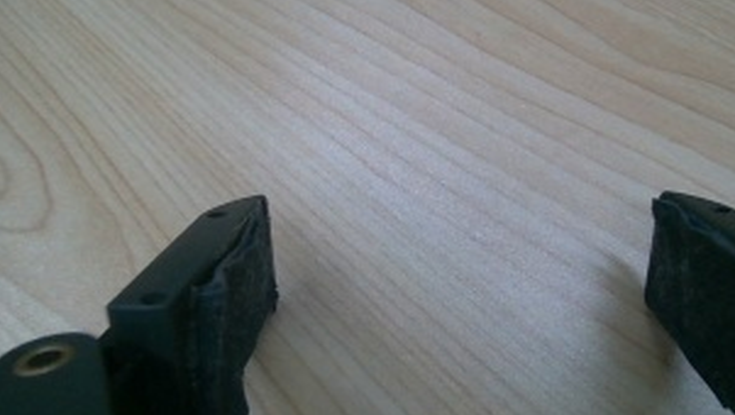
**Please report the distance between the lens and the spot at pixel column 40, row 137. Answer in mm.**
Depth: 128 mm.

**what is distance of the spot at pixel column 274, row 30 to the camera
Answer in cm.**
It's roughly 14.0 cm from the lens.

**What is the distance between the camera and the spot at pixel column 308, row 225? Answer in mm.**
The spot at pixel column 308, row 225 sits about 113 mm away.

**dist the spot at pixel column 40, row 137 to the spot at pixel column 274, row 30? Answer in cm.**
Roughly 6.1 cm in a straight line.

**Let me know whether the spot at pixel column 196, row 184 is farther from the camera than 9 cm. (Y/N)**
Y.

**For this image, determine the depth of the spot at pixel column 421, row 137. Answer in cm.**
Roughly 12.2 cm.

